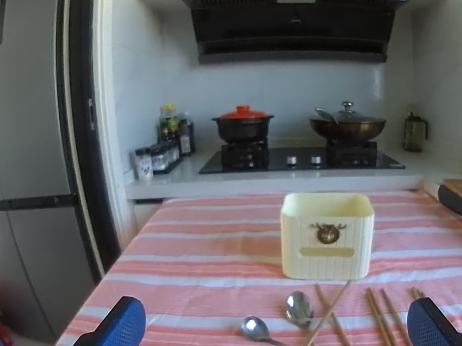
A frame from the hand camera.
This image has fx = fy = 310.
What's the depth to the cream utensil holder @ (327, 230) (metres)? I'd estimate 0.515 m.
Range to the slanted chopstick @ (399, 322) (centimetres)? It's roughly 42.8 cm from the lens.
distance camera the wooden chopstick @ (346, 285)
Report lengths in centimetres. Looks like 52.6 cm.
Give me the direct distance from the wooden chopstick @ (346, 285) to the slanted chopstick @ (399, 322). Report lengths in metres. Somewhere around 0.123 m.
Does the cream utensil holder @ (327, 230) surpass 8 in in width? No
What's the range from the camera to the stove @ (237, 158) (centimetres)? The stove @ (237, 158) sits about 119.2 cm away.
